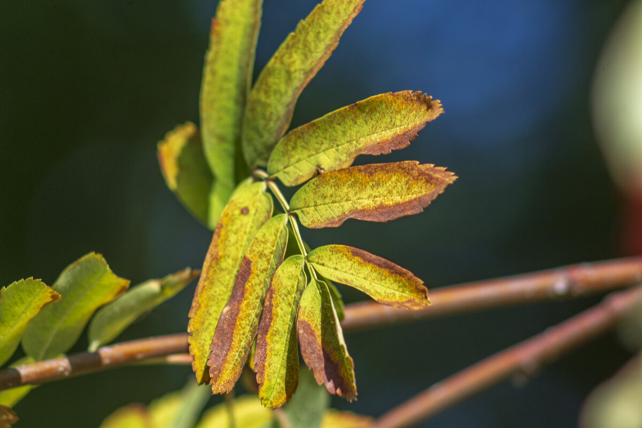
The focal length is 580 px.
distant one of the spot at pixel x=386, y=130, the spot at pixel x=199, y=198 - the spot at pixel x=199, y=198
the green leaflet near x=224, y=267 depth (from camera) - 12.5 cm
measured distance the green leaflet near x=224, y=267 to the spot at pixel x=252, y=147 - 4.1 cm
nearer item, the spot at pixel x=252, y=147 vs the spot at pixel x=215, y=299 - the spot at pixel x=215, y=299
